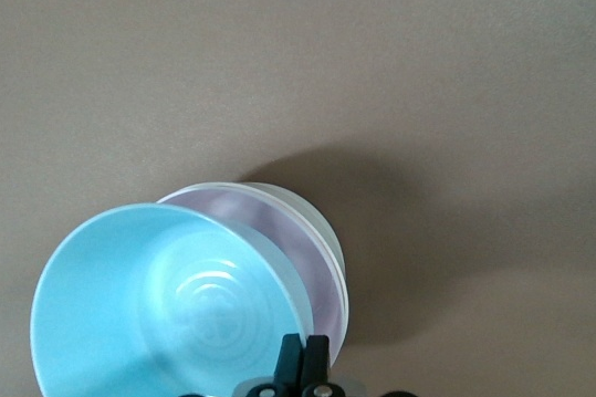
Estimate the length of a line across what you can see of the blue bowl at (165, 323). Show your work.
Physical size ≈ 10.5 cm
Edges: (30, 345), (298, 273)
Size in the image = √((298 − 30)² + (345 − 273)²) = 278 px
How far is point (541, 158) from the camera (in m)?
0.202
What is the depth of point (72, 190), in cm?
26.3
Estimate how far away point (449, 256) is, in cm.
22.5
